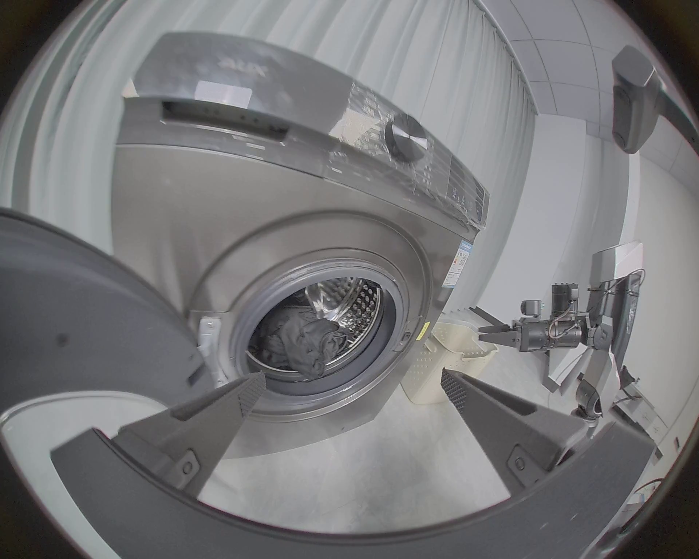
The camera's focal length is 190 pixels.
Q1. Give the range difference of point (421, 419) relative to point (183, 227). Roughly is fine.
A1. about 21 inches

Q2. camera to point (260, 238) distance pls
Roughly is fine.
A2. about 7 inches

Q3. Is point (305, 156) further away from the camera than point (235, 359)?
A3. no

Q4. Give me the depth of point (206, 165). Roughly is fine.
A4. about 5 inches

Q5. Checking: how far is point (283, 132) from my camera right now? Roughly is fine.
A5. about 5 inches

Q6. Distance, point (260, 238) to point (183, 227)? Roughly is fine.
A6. about 3 inches

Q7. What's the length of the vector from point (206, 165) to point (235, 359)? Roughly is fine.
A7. about 10 inches

